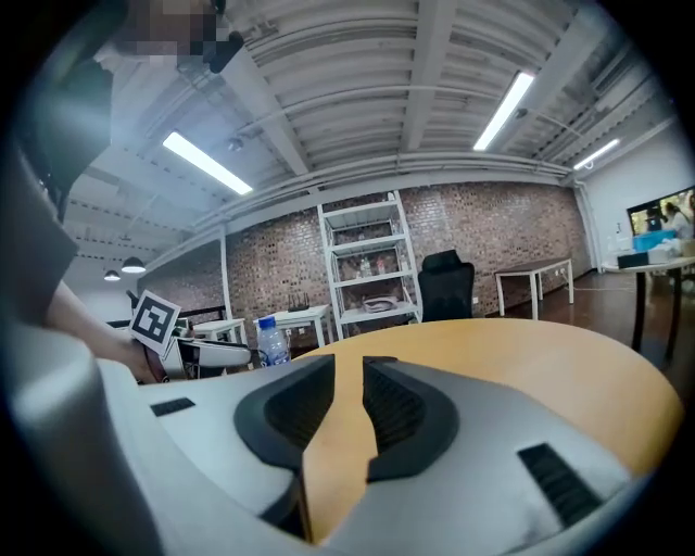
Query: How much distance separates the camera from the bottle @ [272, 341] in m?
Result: ~0.33 meters.
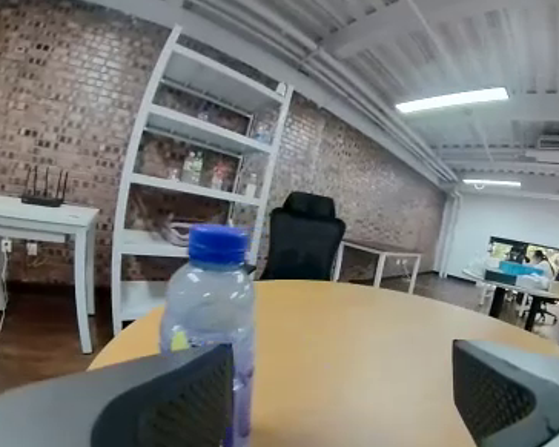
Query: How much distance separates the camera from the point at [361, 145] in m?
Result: ~3.15 meters.
